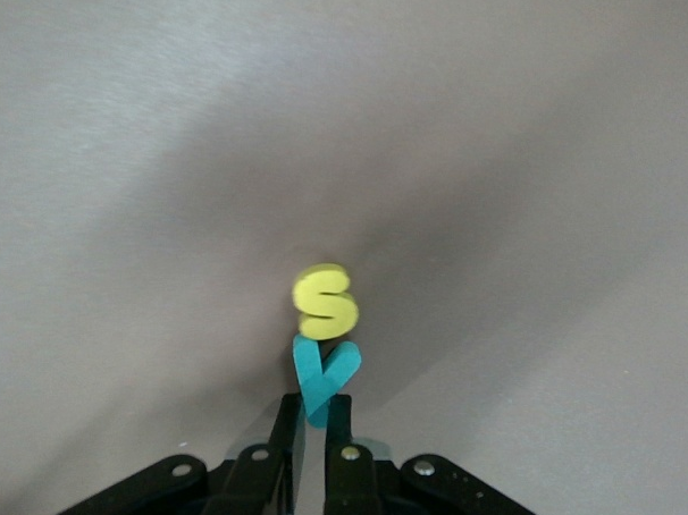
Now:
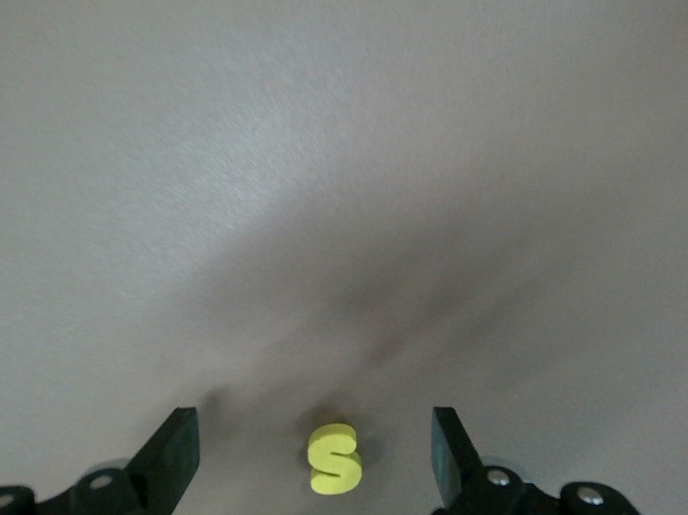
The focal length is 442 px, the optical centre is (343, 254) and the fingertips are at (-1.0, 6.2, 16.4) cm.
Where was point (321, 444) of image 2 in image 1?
[308, 284]
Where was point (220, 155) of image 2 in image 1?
out of view
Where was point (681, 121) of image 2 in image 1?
out of view
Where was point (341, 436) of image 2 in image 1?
[329, 272]
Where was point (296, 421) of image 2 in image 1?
[276, 264]
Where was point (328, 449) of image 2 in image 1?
[316, 289]
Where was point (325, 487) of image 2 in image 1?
[318, 332]
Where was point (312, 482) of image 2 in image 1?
[303, 328]
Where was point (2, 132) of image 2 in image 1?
out of view
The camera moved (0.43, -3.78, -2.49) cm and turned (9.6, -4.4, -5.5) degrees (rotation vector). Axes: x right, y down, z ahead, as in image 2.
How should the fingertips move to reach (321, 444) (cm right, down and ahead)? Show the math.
Same point in image 1: (308, 284)
Lens distortion: small
Corrected for the turn = (308, 284) rotated by (-9.6, 4.4, 5.5) degrees = (335, 358)
Parallax in y = 358 - 444 = -86 px
Pixels from centre = 358 - 254 = 104 px
Depth = (focal length × move down - pixels from centre × move ahead) / parallax = (442 × (-3.78) - 104 × (-2.49)) / (-86) = (-1670.76 - (-258.96)) / (-86) = -1411.8 / (-86) = 16.4 cm
Right of the camera = (x - centre x) × depth / focal length = (321 - 343) × 16.4 / 442 = -0.8 cm
Down from the camera = (y - centre y) × depth / focal length = (444 - 254) × 16.4 / 442 = 7.0 cm
From the fingertips = (right, down, depth) - fingertips = (-0.8, 7.0, 16.4) - (-1.0, 6.2, 16.4) = (0.2, 0.8, 0.0) cm
Would closing now pinch that exact spot? yes
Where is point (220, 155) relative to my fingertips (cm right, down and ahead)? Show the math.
Same point in image 1: out of view, so can't triangulate
Depth ≈ 16.0 cm
Right of the camera = (x - centre x) × depth / focal length = (220 - 343) × 16.0 / 442 = -4.5 cm
Down from the camera = (y - centre y) × depth / focal length = (155 - 254) × 16.0 / 442 = -3.6 cm
From the fingertips = (right, down, depth) - fingertips = (-4.5, -3.6, 16.0) - (-1.0, 6.2, 16.4) = (-3.5, -9.8, -0.4) cm
Would closing now pinch that exact spot? no
